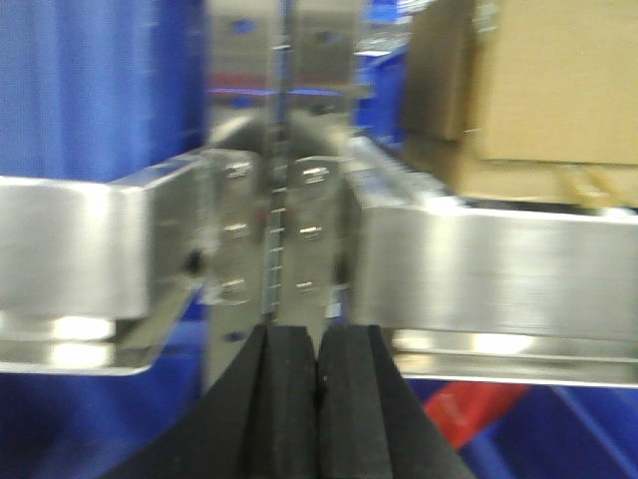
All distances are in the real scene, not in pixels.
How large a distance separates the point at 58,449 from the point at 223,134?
815 millimetres

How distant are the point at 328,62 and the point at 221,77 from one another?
0.072 m

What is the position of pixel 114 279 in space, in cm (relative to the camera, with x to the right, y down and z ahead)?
(-9.6, 3.1, 24.6)

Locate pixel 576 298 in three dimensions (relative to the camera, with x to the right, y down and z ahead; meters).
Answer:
(0.143, 0.043, 0.262)

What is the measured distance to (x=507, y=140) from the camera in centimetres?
29.1

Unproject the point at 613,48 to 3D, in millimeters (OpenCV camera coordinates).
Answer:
(206, -114, 332)

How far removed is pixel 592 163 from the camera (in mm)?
289

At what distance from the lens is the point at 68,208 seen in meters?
0.237

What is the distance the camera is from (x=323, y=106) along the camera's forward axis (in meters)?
0.338

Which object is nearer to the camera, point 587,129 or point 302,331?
point 302,331

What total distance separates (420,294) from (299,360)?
0.176 m

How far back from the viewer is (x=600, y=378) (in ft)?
0.913

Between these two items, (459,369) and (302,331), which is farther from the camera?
(459,369)

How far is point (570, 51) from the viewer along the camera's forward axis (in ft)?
1.082

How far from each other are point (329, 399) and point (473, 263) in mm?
193

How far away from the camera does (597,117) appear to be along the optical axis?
1.018 ft

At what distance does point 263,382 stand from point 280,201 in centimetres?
27.6

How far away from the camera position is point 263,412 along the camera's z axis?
0.083m

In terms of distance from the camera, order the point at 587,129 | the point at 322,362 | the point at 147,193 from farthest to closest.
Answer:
the point at 587,129
the point at 147,193
the point at 322,362

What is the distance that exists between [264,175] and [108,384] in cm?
67.1

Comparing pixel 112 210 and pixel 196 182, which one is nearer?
pixel 112 210

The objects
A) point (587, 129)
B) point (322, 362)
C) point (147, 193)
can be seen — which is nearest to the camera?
point (322, 362)

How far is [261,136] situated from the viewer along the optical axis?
34.5cm
